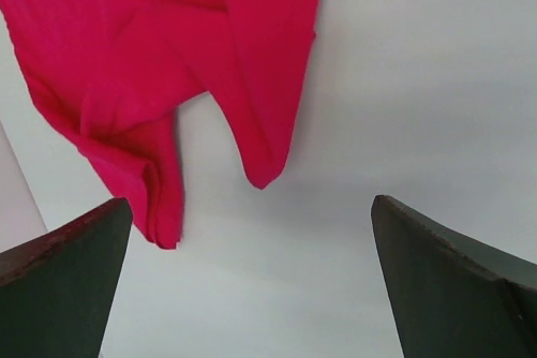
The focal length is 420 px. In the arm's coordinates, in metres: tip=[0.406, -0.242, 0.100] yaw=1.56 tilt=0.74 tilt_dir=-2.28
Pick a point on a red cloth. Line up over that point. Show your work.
Red cloth: pixel (142, 5)
Going straight down, the gripper lands at: (347, 135)
Gap right in the picture: about -0.124 m
Gap up in the picture: about 0.060 m
Picture right, in the arm's axes = (cos(yaw), sin(yaw)) = (cos(1.56), sin(1.56)) = (0.011, 1.000)
Picture up, in the arm's axes = (-sin(yaw), cos(yaw)) = (-1.000, 0.011)
Move = gap right * picture right + gap up * picture up = -0.124 * (0.011, 1.000) + 0.060 * (-1.000, 0.011) = (-0.061, -0.123) m
Target = tip + move = (0.406, -0.242) + (-0.061, -0.123) = (0.345, -0.365) m
Length of the move = sqrt((-0.061)^2 + (-0.123)^2) = 0.137 m
Lined up before the move (within 0.02 m)? 0.137 >= 0.02, so no
